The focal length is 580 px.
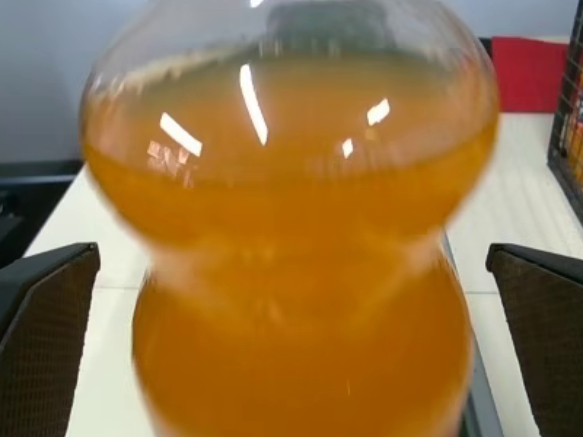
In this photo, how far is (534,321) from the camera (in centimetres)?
9.2

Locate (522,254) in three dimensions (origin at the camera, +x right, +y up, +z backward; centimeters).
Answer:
(3.7, -0.6, -9.7)

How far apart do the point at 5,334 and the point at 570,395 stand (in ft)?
0.242

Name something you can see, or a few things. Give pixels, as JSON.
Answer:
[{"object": "orange soda bottle", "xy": [293, 299]}]

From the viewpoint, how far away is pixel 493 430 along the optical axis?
17.4 centimetres

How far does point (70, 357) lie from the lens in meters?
0.083

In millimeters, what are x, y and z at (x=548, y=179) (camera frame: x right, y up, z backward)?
(174, 27, -408)

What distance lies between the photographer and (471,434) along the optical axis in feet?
0.567

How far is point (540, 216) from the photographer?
1.233 feet

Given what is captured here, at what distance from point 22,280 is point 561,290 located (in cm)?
7.3

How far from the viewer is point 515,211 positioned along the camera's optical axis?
0.382 m

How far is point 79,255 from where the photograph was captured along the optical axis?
0.092 metres

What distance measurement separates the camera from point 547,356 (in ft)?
0.289
